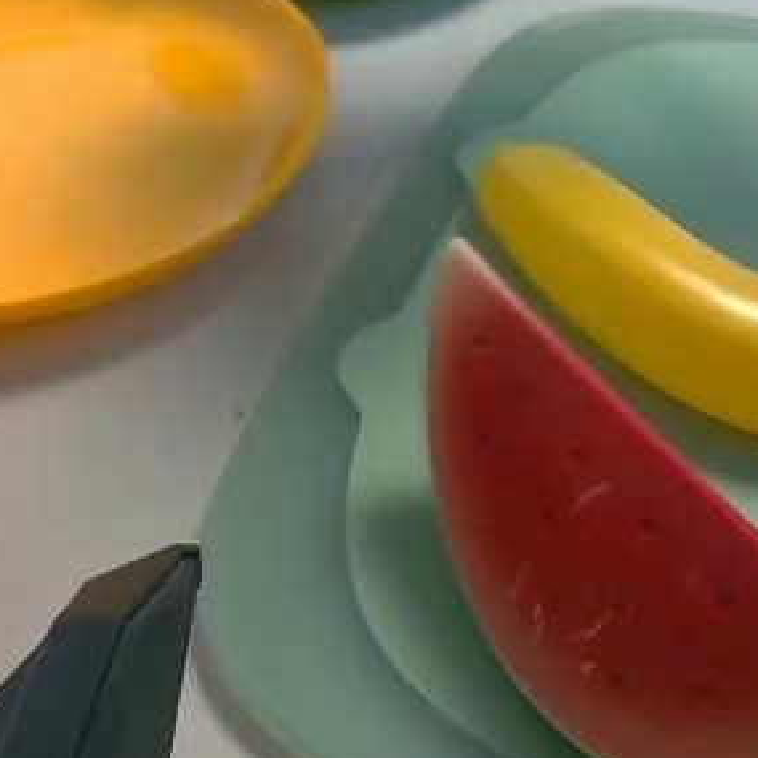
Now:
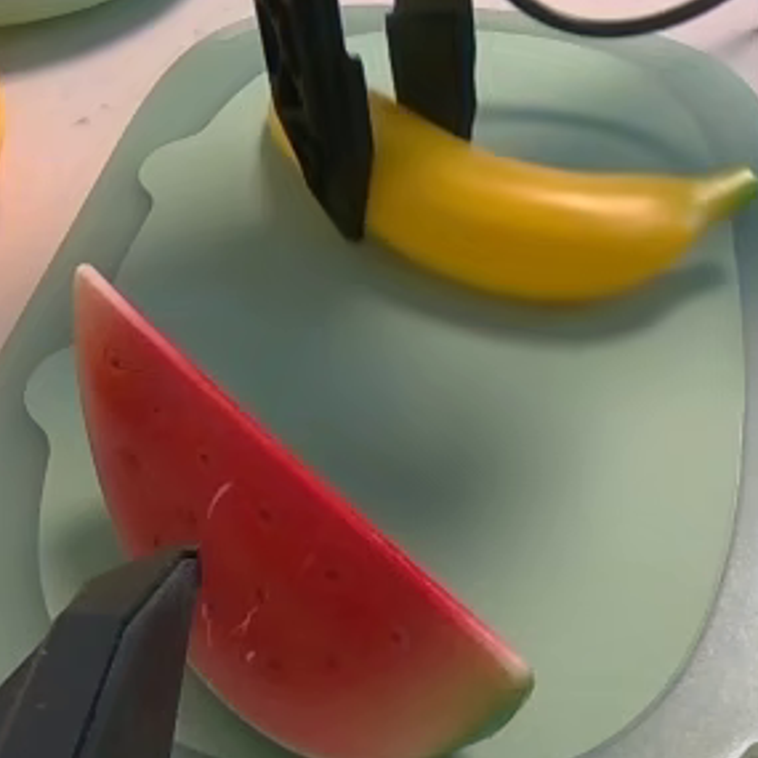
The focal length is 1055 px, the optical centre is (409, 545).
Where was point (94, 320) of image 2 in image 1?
[461, 295]
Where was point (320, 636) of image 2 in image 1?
[687, 660]
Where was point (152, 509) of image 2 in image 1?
[496, 498]
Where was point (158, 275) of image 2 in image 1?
hidden
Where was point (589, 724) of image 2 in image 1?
out of view
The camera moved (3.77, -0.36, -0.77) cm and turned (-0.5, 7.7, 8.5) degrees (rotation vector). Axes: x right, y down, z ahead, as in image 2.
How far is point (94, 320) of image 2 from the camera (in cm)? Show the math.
Match in image 1: (461, 295)
Lens distortion: small
Corrected for the turn = (461, 295) rotated by (0.5, -7.7, -8.5) degrees = (281, 290)
Disparity in x = 281 - 94 = 187 px
Pixels from centre = 281 - 409 = -128 px
Depth = (focal length * move right - pixels from centre * move ahead) / disparity = (1055 * 3.77 - (-128) * (-0.77)) / 187 = (3977.35 - 98.56) / 187 = 3878.79 / 187 = 20.7 cm
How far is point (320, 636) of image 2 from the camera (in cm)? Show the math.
Match in image 1: (687, 660)
Lens distortion: small
Corrected for the turn = (687, 660) rotated by (0.5, -7.7, -8.5) degrees = (553, 617)
Disparity in x = 553 - 320 = 233 px
Pixels from centre = 553 - 409 = 144 px
Depth = (focal length * move right - pixels from centre * move ahead) / disparity = (1055 * 3.77 - 144 * (-0.77)) / 233 = (3977.35 - (-110.88)) / 233 = 4088.23 / 233 = 17.5 cm
